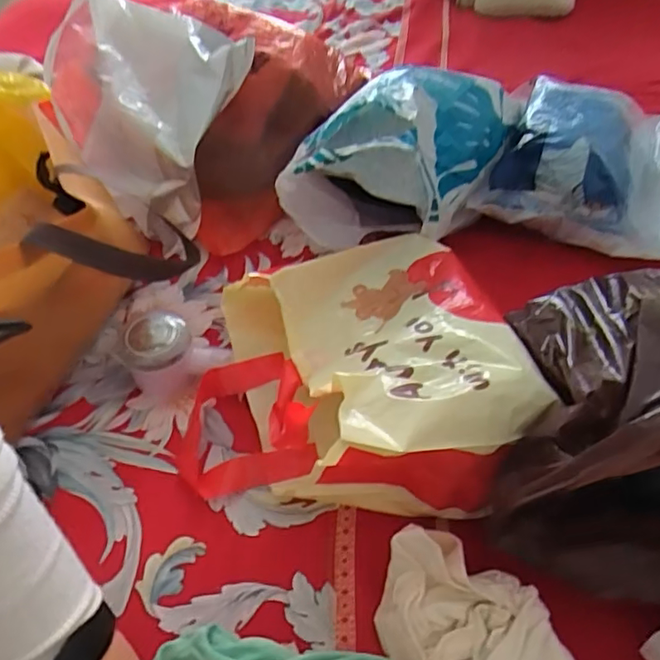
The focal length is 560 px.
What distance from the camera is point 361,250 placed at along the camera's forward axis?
0.65m

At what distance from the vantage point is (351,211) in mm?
776

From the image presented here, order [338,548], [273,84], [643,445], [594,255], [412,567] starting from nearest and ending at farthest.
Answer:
[643,445], [412,567], [338,548], [594,255], [273,84]

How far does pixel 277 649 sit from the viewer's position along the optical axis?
0.40 metres

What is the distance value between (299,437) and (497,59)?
831 millimetres

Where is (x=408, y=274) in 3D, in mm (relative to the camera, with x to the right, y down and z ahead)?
(91, -65, 654)

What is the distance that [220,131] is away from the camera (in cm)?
80.8

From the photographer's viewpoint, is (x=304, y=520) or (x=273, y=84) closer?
(x=304, y=520)

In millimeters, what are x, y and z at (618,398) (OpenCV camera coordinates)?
(229, 54, 447)

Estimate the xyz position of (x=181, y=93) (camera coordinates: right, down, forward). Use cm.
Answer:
(-18.3, -29.1, 69.1)

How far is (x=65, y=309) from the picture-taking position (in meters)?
0.58

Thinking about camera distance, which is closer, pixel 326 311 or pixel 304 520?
pixel 304 520

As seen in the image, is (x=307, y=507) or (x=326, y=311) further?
(x=326, y=311)

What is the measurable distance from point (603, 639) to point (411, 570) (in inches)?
5.82

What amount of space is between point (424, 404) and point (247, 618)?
24.3 cm

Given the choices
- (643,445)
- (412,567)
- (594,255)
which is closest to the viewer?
(643,445)

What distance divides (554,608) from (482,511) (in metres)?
0.09

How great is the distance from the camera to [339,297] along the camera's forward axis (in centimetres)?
62.3

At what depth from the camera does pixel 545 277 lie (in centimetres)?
69.9

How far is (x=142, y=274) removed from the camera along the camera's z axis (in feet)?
1.58

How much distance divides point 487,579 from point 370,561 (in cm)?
10.5

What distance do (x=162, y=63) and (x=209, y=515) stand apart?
56.2 cm

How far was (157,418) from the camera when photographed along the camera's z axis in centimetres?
61.7
